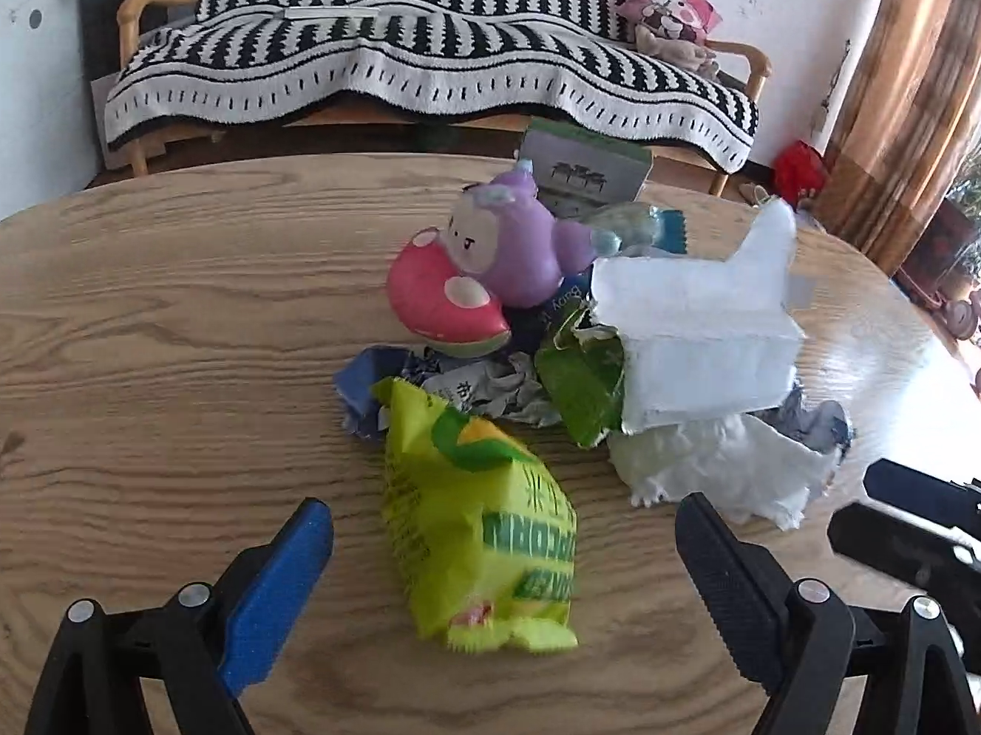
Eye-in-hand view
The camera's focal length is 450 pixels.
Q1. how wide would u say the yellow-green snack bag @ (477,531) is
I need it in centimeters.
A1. 5.7 centimeters

